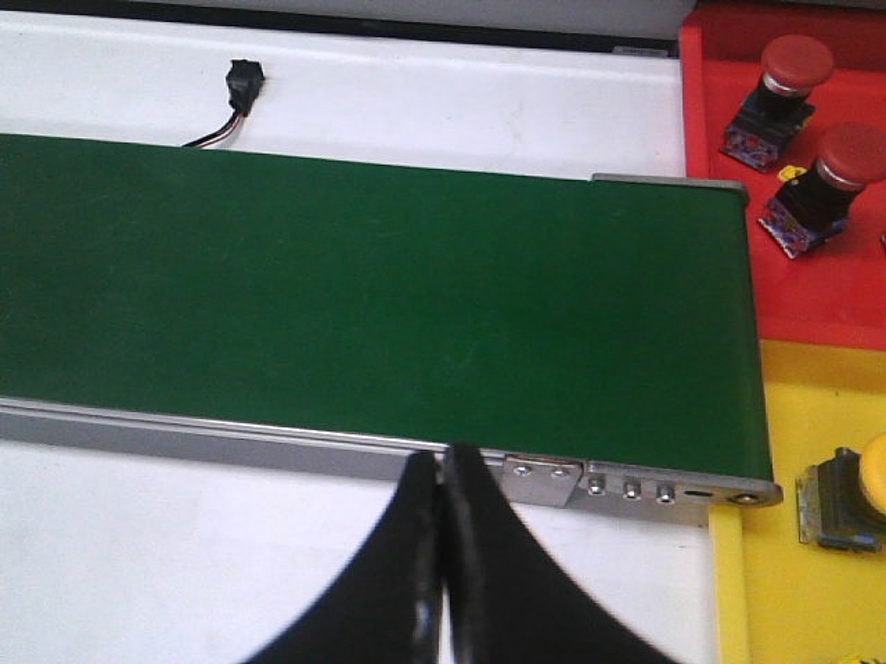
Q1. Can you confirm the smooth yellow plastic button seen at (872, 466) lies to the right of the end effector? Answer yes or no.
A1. yes

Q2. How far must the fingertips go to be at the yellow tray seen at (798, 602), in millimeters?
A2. 280 millimeters

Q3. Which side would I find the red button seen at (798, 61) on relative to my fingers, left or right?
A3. right

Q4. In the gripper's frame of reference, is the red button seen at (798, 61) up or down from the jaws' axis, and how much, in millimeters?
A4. up by 69 millimeters

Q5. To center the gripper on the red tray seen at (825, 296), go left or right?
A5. right

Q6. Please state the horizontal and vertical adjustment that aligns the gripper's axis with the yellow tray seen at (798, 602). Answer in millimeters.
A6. right by 163 millimeters, down by 166 millimeters

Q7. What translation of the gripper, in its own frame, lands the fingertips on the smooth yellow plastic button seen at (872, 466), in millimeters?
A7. right by 169 millimeters, down by 82 millimeters, forward by 139 millimeters

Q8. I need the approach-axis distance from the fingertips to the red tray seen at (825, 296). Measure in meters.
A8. 0.277 meters

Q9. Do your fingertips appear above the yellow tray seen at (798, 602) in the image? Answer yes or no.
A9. yes

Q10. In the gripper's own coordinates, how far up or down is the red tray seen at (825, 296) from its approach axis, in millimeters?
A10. down by 57 millimeters

